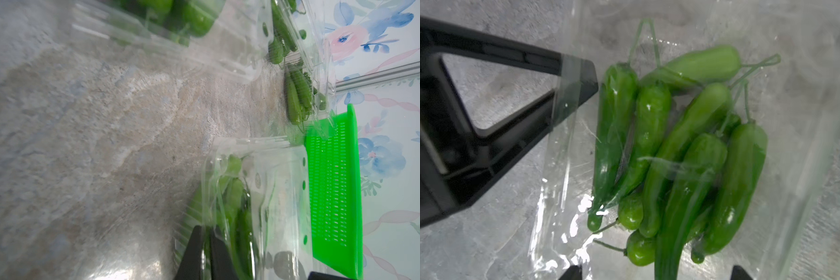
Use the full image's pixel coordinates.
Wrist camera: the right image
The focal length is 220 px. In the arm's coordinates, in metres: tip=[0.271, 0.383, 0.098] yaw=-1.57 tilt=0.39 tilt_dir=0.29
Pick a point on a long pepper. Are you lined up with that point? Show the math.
Long pepper: pixel (675, 226)
Going straight down, the gripper lands at: (669, 237)
Error right in the picture ≈ 0.003 m
Error up in the picture ≈ 0.007 m
Picture right, in the arm's axes = (cos(yaw), sin(yaw)) = (cos(-1.57), sin(-1.57)) = (0.001, -1.000)
Picture up, in the arm's axes = (-sin(yaw), cos(yaw)) = (1.000, 0.001)
Move = error right * picture right + error up * picture up = 0.003 * (0.001, -1.000) + 0.007 * (1.000, 0.001) = (0.007, -0.003) m
Goal = tip + move = (0.271, 0.383) + (0.007, -0.003) = (0.278, 0.380) m
Length of the move = sqrt(0.007^2 + (-0.003)^2) = 0.008 m
Lined up (within 0.02 m)? 0.008 < 0.02, so yes
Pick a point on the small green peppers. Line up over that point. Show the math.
Small green peppers: pixel (664, 143)
Going straight down, the gripper lands at: (669, 237)
Error right in the picture ≈ -0.004 m
Error up in the picture ≈ 0.051 m
Picture right, in the arm's axes = (cos(yaw), sin(yaw)) = (cos(-1.57), sin(-1.57)) = (0.001, -1.000)
Picture up, in the arm's axes = (-sin(yaw), cos(yaw)) = (1.000, 0.001)
Move = error right * picture right + error up * picture up = -0.004 * (0.001, -1.000) + 0.051 * (1.000, 0.001) = (0.051, 0.004) m
Goal = tip + move = (0.271, 0.383) + (0.051, 0.004) = (0.322, 0.387) m
Length of the move = sqrt(0.051^2 + 0.004^2) = 0.051 m
Lined up to begin with (within 0.02 m)? 0.051 >= 0.02, so no
